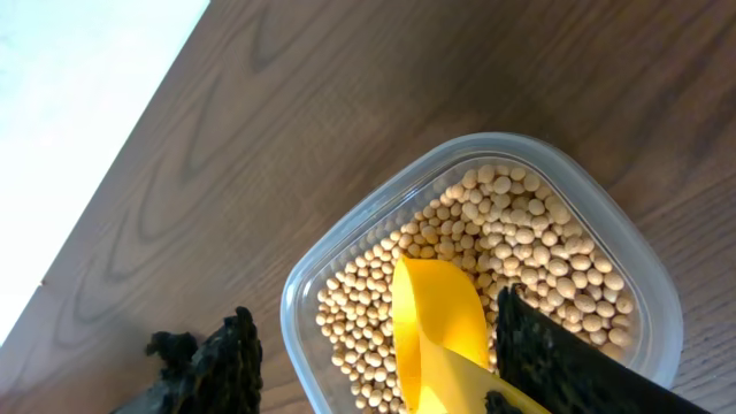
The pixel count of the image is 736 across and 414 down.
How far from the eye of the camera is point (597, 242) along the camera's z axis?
130mm

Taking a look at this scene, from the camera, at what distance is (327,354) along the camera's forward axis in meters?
0.198

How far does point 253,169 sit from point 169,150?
128 millimetres

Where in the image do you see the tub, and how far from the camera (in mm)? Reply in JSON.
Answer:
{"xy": [344, 240], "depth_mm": 178}

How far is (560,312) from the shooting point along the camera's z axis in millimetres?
148

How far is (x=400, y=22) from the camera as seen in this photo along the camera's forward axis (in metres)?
0.245

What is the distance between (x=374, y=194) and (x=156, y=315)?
344mm

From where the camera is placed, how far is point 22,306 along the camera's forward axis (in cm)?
59.6

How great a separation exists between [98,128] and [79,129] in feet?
0.054

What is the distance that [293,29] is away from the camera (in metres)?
0.294

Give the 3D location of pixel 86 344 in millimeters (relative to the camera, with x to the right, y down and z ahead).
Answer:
(-366, 184, 487)

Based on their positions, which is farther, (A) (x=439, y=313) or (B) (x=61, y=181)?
(B) (x=61, y=181)

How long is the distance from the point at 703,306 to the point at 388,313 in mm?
144

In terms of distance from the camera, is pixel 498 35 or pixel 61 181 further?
pixel 61 181

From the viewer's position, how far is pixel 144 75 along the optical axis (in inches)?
14.76

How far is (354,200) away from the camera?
26.2 centimetres

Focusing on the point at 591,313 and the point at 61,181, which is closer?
the point at 591,313

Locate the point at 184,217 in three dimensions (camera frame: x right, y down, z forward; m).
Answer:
(-0.178, 0.013, 0.369)
